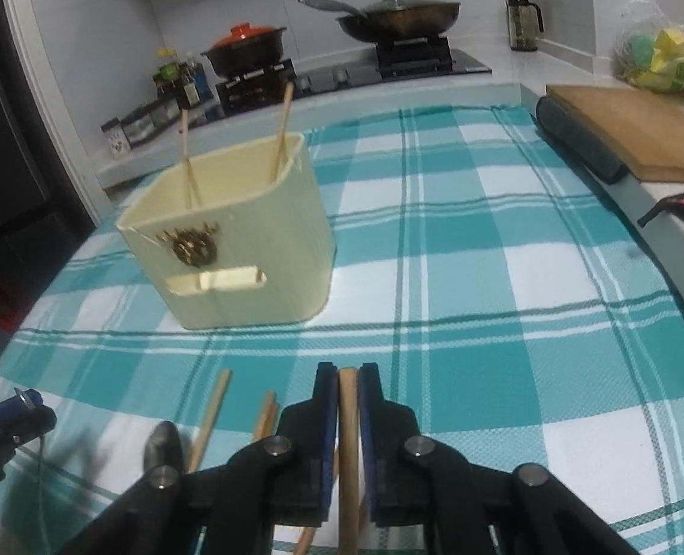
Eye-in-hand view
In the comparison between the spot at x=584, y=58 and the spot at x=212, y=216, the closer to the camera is the spot at x=212, y=216.
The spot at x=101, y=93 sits 31.0 in from the camera.
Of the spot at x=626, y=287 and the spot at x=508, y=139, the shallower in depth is the spot at x=626, y=287.
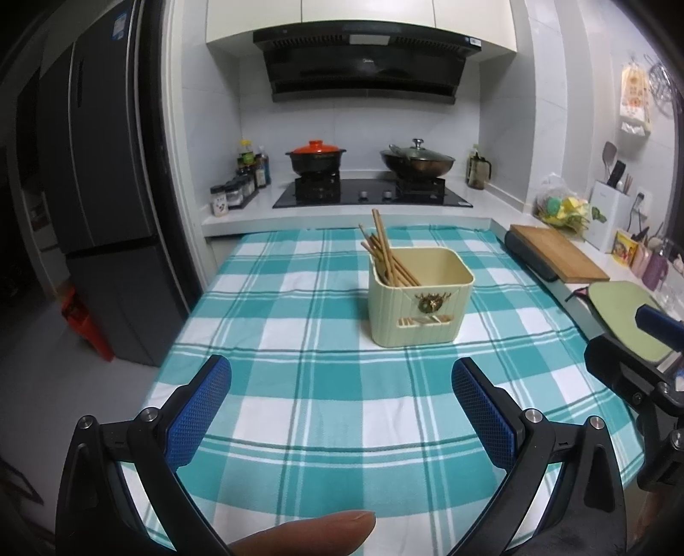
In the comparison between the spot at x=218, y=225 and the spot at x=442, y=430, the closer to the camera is the spot at x=442, y=430.
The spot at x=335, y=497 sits 9.1 in from the camera.
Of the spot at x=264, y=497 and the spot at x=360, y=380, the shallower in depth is the spot at x=264, y=497.
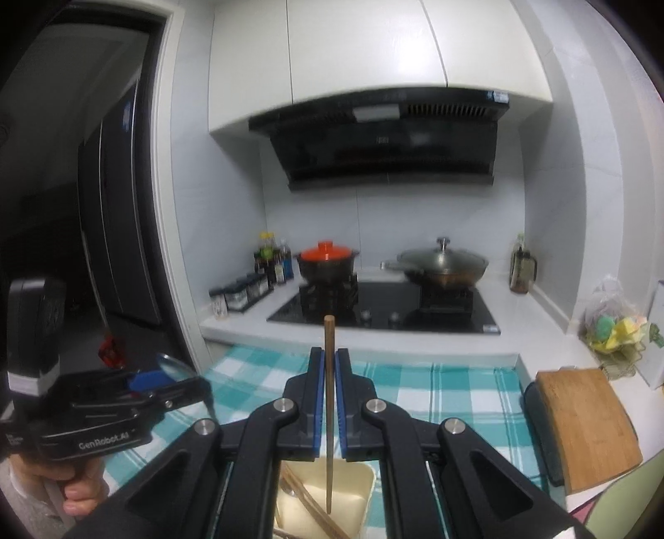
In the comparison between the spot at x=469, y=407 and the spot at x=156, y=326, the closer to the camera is the spot at x=469, y=407.
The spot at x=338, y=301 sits 35.8 in from the camera.
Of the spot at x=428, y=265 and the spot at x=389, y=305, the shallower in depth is the spot at x=428, y=265.
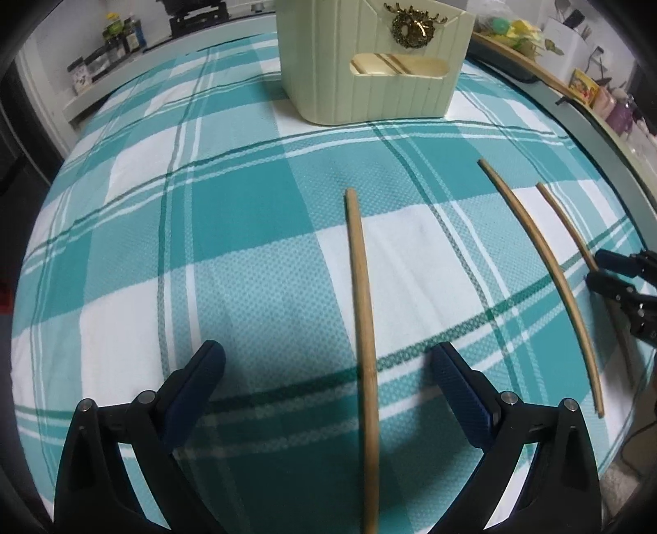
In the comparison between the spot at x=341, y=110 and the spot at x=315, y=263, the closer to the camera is the spot at x=315, y=263.
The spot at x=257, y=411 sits 3.9 in from the camera.
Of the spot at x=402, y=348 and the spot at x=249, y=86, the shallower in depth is the spot at x=402, y=348.
